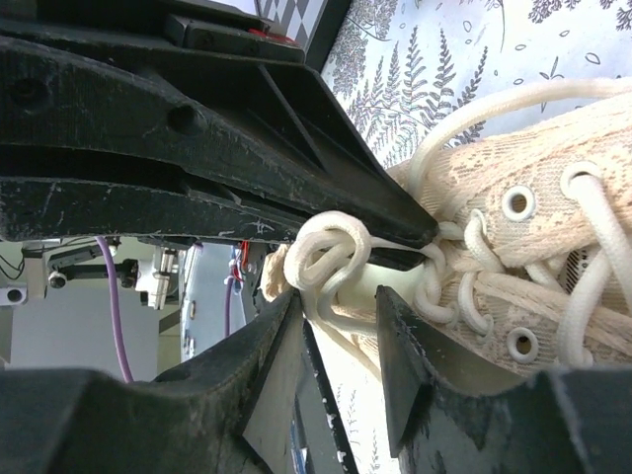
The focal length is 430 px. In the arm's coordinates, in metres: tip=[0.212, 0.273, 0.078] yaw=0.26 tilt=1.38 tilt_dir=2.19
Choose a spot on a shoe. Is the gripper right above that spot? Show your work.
Shoe: at (588, 269)
Going straight down, the gripper lands at: (340, 294)
Gap right in the image ≈ 0.079 m
Gap up in the image ≈ -0.004 m
Image right, in the arm's axes = (cos(yaw), sin(yaw)) = (cos(0.26), sin(0.26)) = (0.966, 0.257)
Image up, in the arm's axes = (-sin(yaw), cos(yaw)) = (-0.257, 0.966)
Move = gap right * image right + gap up * image up = 0.079 * (0.966, 0.257) + (-0.004) * (-0.257, 0.966) = (0.077, 0.016) m
Target = tip + move = (0.212, 0.273) + (0.077, 0.016) = (0.289, 0.289) m
Distance to move = sqrt(0.077^2 + 0.016^2) = 0.079 m
Lined up (within 0.02 m)? 0.079 >= 0.02, so no
